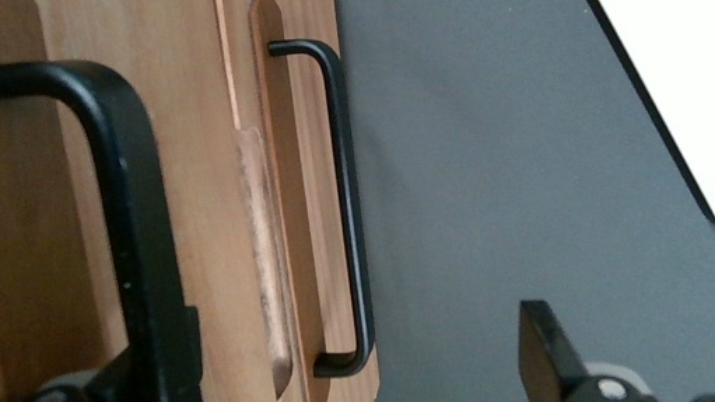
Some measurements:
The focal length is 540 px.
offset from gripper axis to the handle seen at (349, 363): left: 1.1 cm, down: 8.0 cm
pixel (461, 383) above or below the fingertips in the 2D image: below
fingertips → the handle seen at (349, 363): 13.2 cm
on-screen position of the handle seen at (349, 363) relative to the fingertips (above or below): below
